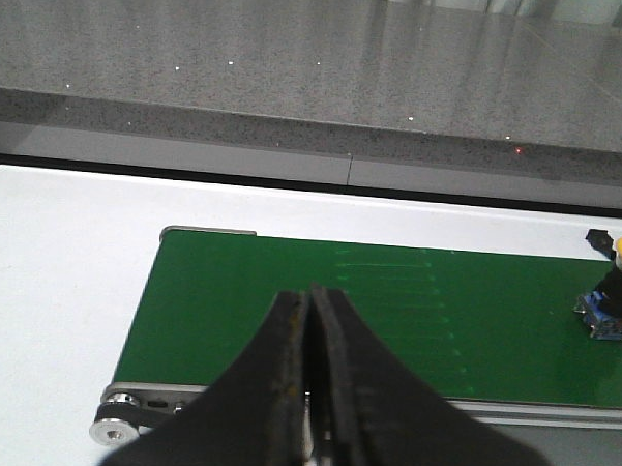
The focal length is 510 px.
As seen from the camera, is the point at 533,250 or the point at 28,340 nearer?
the point at 28,340

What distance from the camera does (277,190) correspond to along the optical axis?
61.6 centimetres

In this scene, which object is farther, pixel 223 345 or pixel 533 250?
pixel 533 250

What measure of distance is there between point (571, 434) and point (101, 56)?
64.0 centimetres

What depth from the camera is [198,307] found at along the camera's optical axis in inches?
14.28

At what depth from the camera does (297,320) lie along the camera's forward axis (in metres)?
0.102

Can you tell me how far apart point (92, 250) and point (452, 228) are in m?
0.388

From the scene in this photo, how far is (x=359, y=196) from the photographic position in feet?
2.059

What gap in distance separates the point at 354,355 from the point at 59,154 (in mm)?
605

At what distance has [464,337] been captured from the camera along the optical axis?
367mm

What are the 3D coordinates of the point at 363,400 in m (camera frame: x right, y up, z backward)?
(0.007, -0.022, -0.069)

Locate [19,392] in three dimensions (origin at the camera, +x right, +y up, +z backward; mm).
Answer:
(-208, -114, -369)

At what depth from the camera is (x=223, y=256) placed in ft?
1.337

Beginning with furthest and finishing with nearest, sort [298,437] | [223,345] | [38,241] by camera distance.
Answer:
1. [38,241]
2. [223,345]
3. [298,437]

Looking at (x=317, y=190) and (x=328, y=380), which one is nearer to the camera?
(x=328, y=380)

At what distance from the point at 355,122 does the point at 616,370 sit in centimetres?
34.1

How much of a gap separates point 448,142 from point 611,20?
828 millimetres

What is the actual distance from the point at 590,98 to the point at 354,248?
1.615 ft

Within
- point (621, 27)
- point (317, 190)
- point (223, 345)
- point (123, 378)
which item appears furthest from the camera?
point (621, 27)

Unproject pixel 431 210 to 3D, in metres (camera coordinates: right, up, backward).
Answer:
(0.145, 0.027, -0.615)

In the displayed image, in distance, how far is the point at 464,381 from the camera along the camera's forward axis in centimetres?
33.6

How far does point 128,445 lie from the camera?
0.060m

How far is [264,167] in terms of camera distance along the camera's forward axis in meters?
0.605
